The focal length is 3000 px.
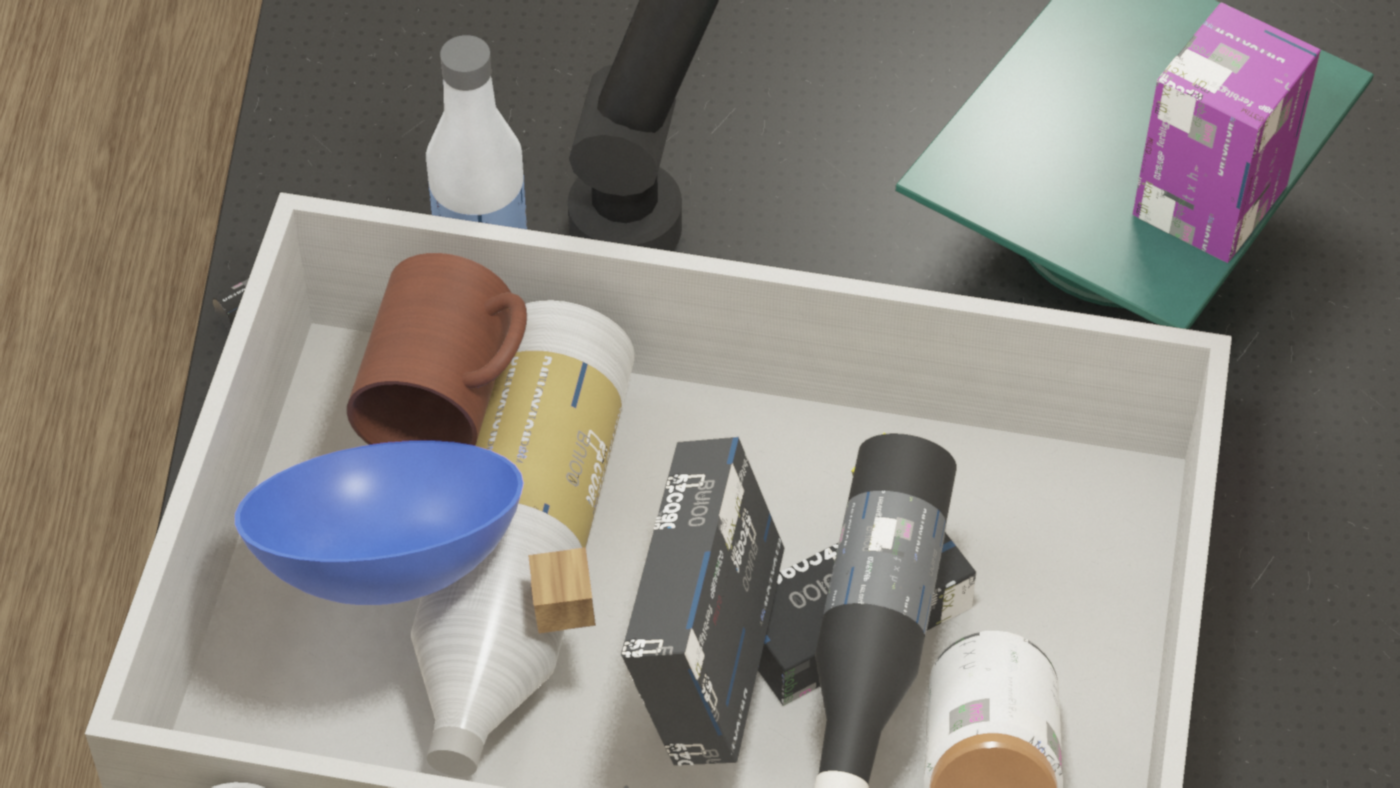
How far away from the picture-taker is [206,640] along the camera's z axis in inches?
72.29

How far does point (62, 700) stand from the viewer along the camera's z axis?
2.670m

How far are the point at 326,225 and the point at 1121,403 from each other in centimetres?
51.3

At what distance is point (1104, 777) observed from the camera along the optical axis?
5.845 ft

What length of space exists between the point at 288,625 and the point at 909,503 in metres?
0.396

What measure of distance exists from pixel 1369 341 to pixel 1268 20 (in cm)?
29.2

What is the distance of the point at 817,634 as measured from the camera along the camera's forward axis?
1.791m

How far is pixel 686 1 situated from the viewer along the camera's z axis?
71.37 inches

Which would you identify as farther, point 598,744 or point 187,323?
point 187,323

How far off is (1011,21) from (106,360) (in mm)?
1114

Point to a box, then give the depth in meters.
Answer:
[1224,131], 1.809 meters

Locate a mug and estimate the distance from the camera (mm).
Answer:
(436, 349), 1802 mm

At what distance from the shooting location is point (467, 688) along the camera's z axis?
5.707ft

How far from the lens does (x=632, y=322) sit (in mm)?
1916

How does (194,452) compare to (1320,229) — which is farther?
(1320,229)

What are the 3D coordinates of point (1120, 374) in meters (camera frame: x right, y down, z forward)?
(0.261, -0.012, 1.863)

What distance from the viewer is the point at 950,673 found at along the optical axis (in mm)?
1736

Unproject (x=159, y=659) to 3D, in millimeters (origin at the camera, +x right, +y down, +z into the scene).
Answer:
(-314, 154, 1746)

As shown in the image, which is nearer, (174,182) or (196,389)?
(196,389)
